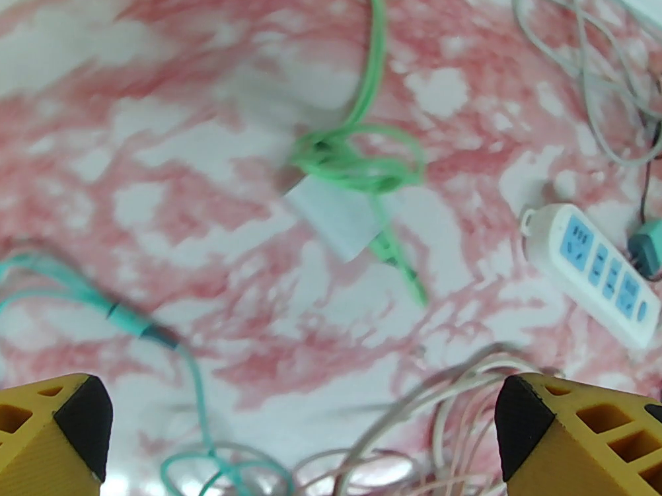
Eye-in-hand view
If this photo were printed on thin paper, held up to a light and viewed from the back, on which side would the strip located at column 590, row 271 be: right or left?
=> left
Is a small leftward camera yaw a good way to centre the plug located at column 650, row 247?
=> no
